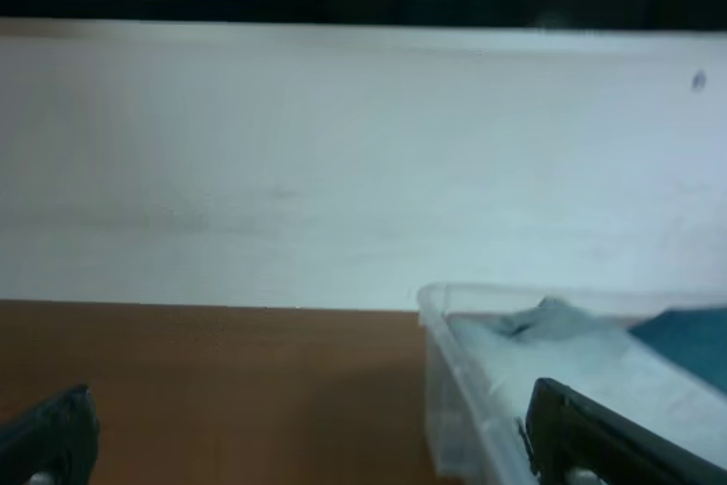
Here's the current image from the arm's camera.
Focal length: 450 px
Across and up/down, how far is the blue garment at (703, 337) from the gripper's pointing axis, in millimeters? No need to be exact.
301mm right, then 141mm down.
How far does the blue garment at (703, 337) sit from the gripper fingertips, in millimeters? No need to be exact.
392mm.
